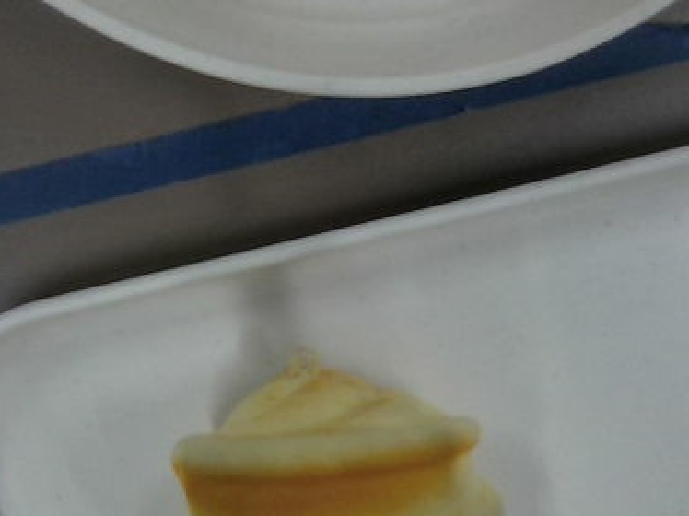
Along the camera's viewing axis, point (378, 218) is 179 mm out.
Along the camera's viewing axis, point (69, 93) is 168 mm out.
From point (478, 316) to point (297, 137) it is 53 mm.
